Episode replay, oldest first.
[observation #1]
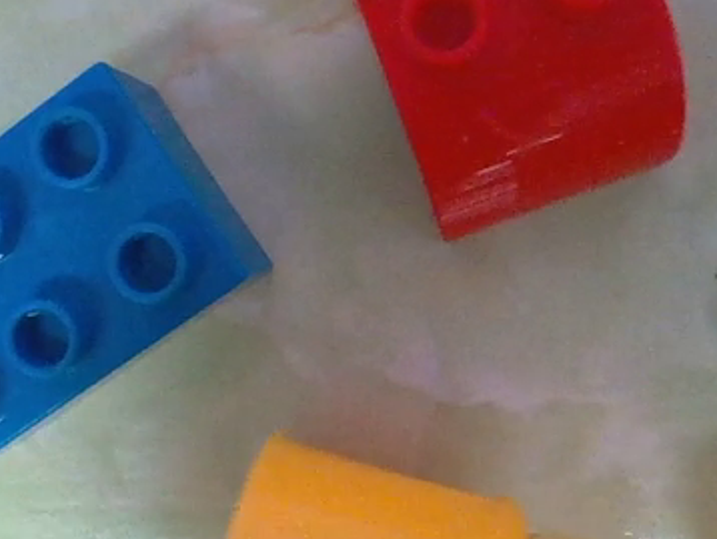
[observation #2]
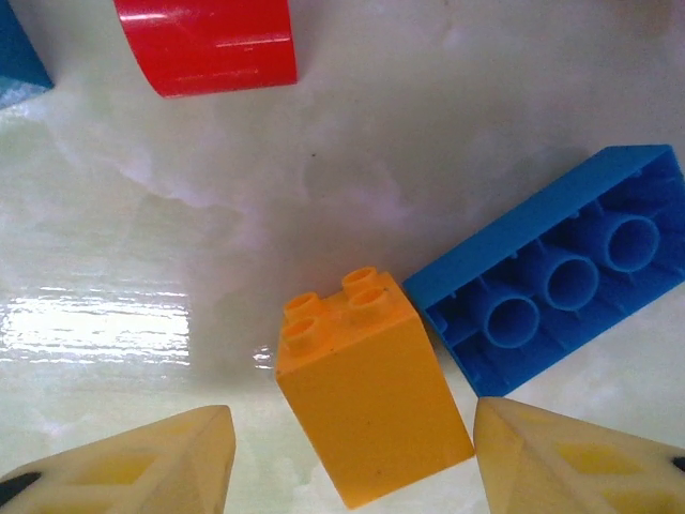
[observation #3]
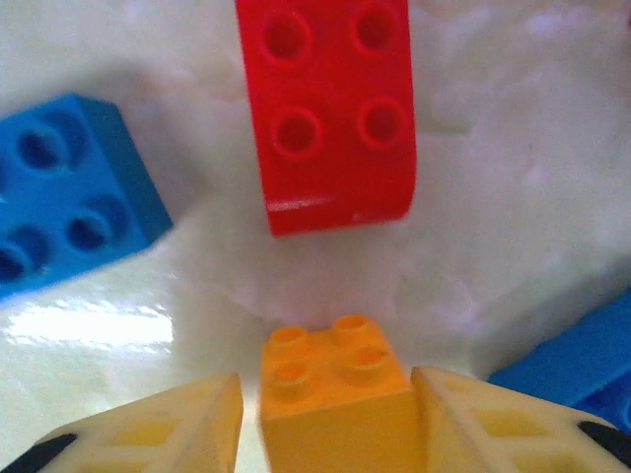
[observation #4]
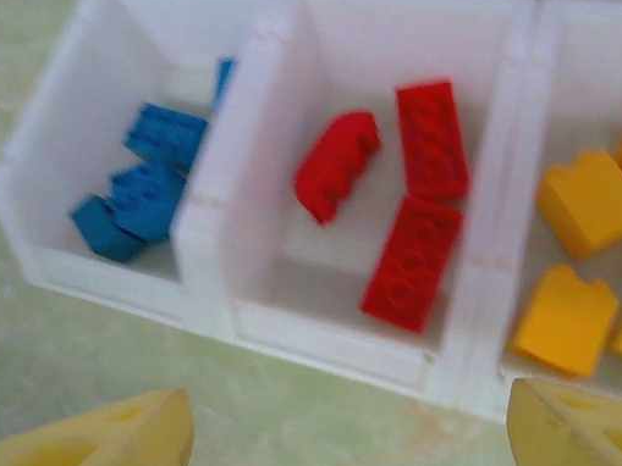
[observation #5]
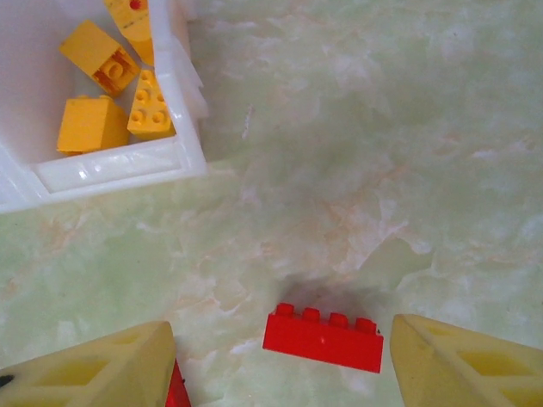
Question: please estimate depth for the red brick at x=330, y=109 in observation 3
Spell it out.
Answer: seven centimetres

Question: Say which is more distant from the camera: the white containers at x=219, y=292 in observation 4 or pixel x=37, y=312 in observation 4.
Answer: pixel x=37, y=312 in observation 4

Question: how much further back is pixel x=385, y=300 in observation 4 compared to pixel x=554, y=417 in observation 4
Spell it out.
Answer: sixteen centimetres

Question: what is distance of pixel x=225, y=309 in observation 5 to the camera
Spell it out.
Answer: twenty-two centimetres

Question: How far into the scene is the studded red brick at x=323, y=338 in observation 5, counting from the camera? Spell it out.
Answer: eighteen centimetres

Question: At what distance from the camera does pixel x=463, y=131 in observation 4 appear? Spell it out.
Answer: twenty-seven centimetres

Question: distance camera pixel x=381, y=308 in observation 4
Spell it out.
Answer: twenty-three centimetres

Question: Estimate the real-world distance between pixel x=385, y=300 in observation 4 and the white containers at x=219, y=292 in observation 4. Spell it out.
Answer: eight centimetres

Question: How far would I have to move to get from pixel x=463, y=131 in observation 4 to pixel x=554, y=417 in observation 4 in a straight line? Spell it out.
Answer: twenty-two centimetres

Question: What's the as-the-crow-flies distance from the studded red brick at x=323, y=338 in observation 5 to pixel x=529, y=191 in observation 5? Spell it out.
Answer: sixteen centimetres

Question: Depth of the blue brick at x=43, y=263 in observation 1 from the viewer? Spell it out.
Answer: nine centimetres

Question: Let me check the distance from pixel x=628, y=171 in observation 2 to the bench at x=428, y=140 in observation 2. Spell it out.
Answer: four centimetres

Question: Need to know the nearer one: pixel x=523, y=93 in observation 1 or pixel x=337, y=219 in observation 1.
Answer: pixel x=523, y=93 in observation 1

